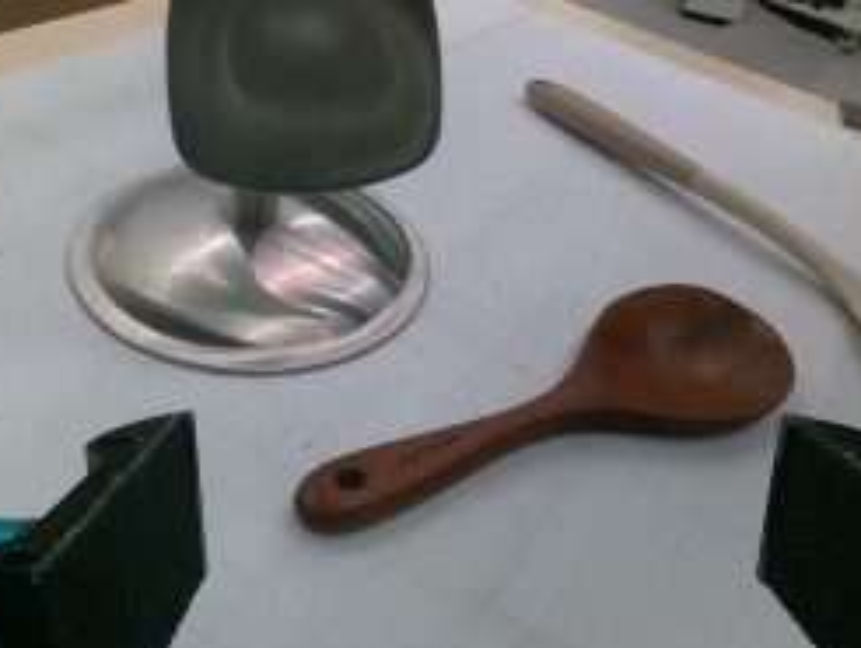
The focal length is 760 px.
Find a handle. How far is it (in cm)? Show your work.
Location: (386, 478)
Edge pixels: (426, 432), (445, 488)
Size in pixels = √((445 − 426)² + (488 − 432)²) = 59 px
Physical size ≈ 1.9 cm
Distance from the camera = focal length × physical size / size in pixels = 760 × 1.9 / 59 = 24.5 cm
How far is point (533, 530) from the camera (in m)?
0.247
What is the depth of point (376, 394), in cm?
27.9
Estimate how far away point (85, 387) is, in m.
0.261
